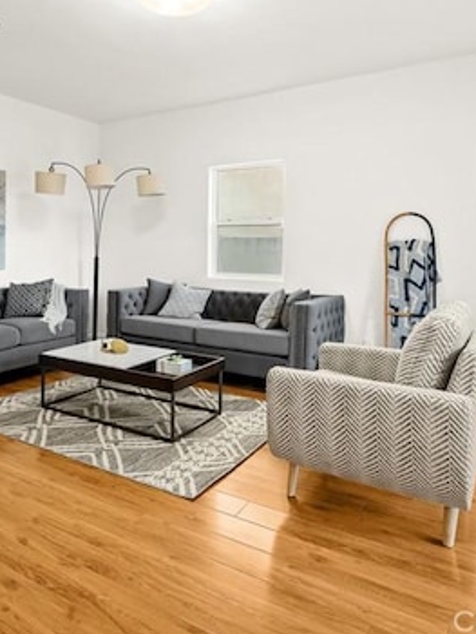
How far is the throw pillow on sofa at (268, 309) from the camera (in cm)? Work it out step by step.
Endpoints: (276, 289), (263, 329)
Actual span ≈ 38.1 cm
Span in pixels = √((276 − 263)² + (329 − 289)²) = 42 px
Focal length ≈ 510 px
Distance from the camera = focal length × actual span / span in pixels = 510 × 38.1 / 42 = 462.6 cm
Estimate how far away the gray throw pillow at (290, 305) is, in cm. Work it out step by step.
Endpoints: (308, 289), (281, 328)
Actual span ≈ 42.2 cm
Span in pixels = √((308 − 281)² + (328 − 289)²) = 47 px
Distance from the camera = focal length × actual span / span in pixels = 510 × 42.2 / 47 = 457.9 cm
